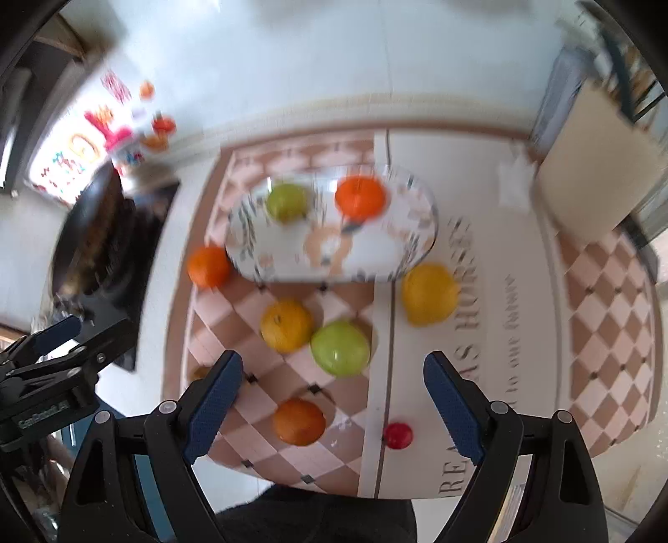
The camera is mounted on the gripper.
**Question:** I'm trying to figure out which is smaller in real life, the plate @ <321, 247> or the lemon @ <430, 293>. Which is it?
**Answer:** lemon

**Question:** Is the lemon to the left or right of the orange fruit @ <297, 421> in the image?
**Answer:** right

**Question:** Is the green apple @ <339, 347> too wide for gripper fingers that max out at 0.03m?
**Answer:** yes

**Question:** Relative to the green apple @ <339, 347>, where is the plate @ <321, 247> along the camera's left/right, up/down and forward/back axes? Give it in m.
**Answer:** 0.021 left, 0.106 up, 0.075 forward

